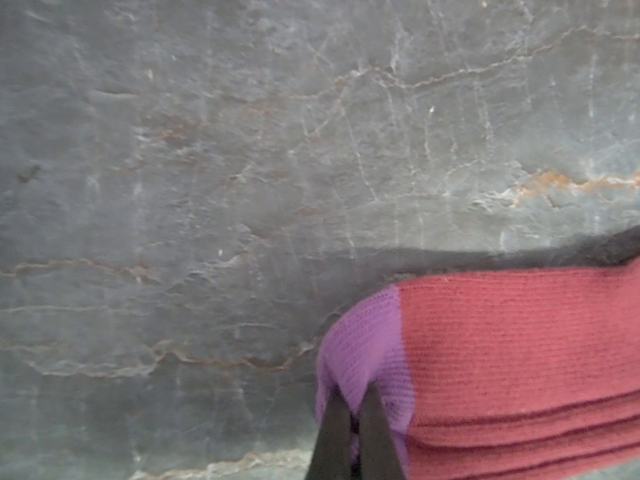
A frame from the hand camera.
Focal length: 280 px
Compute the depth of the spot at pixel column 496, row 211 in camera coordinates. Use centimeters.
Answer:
10.3 centimeters.
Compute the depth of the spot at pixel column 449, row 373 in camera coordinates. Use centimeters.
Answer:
10.5 centimeters.
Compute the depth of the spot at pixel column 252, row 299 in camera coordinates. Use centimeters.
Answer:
10.0 centimeters.
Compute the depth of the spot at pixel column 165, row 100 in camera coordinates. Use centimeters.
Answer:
9.2 centimeters.
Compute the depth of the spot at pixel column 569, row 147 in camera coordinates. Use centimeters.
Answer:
10.3 centimeters.
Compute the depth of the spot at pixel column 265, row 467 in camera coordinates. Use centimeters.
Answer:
10.7 centimeters.
